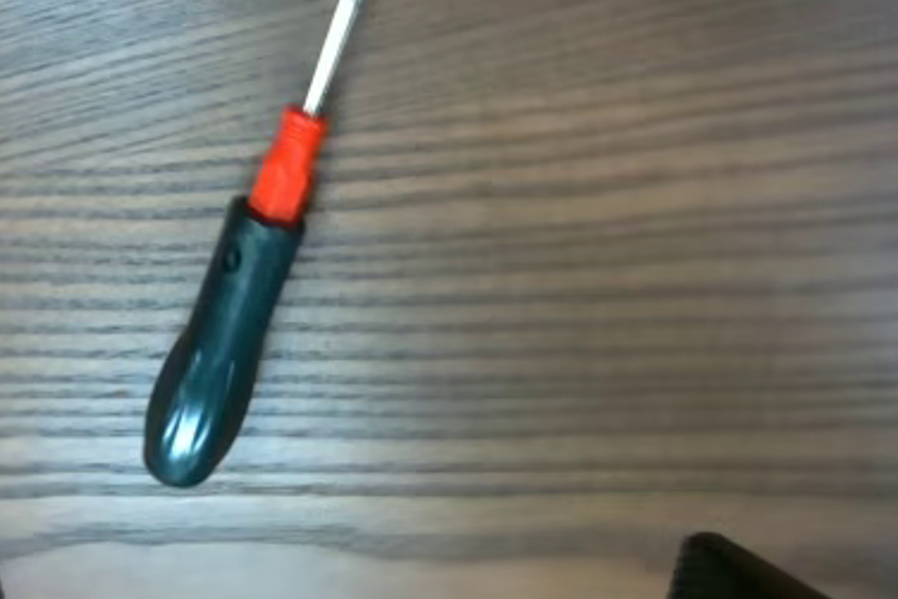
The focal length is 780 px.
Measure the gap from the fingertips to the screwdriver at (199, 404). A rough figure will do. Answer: It's 9cm.
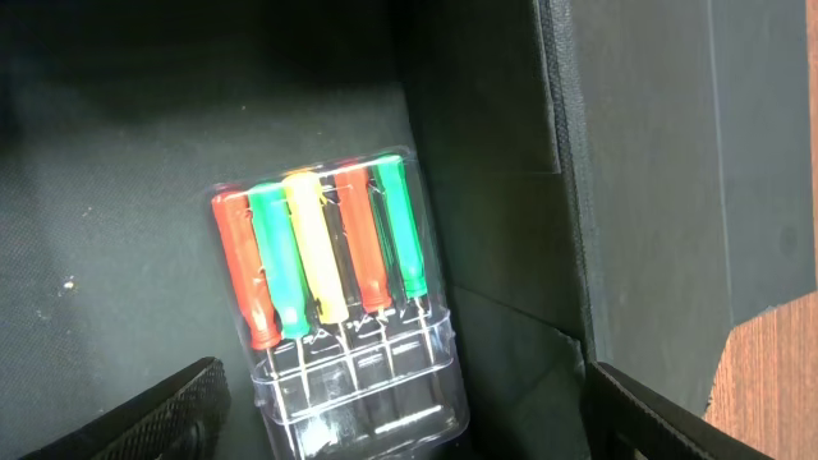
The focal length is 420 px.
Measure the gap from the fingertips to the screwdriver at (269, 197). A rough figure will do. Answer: It's 7cm.
